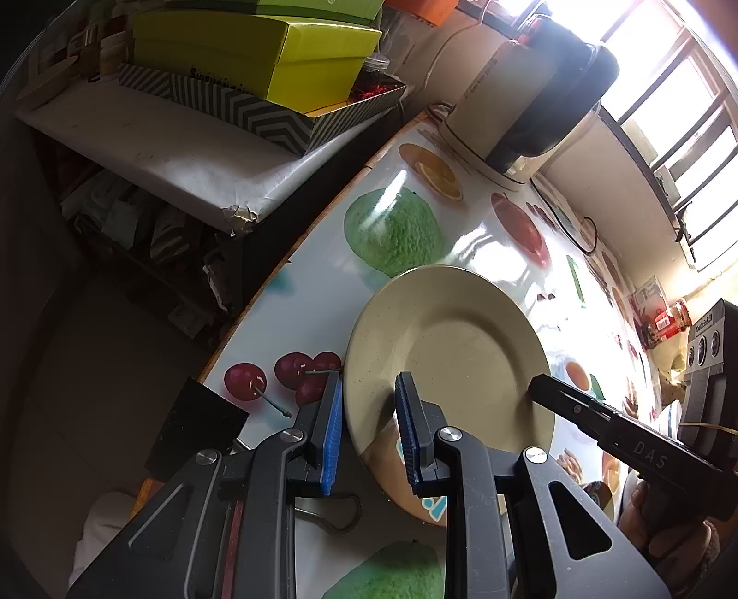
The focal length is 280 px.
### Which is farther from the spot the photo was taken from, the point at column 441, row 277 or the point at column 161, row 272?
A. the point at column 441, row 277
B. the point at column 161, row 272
B.

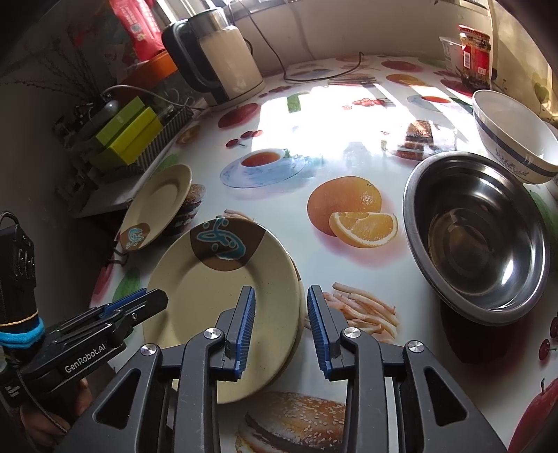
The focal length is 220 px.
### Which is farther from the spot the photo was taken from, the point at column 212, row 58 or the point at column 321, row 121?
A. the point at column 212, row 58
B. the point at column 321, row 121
A.

